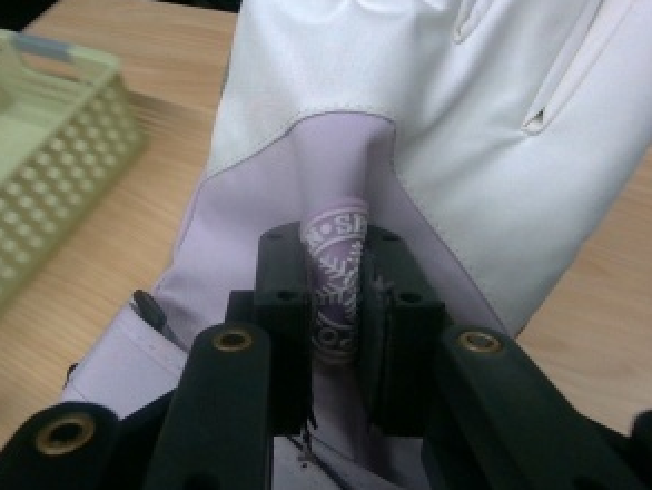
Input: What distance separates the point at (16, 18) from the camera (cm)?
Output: 72.8
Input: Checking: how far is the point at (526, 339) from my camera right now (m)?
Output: 0.294
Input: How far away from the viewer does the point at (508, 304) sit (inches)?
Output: 4.7
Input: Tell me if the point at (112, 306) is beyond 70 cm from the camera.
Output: no
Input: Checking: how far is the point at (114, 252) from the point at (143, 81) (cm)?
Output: 21.1
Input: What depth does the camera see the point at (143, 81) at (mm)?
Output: 479
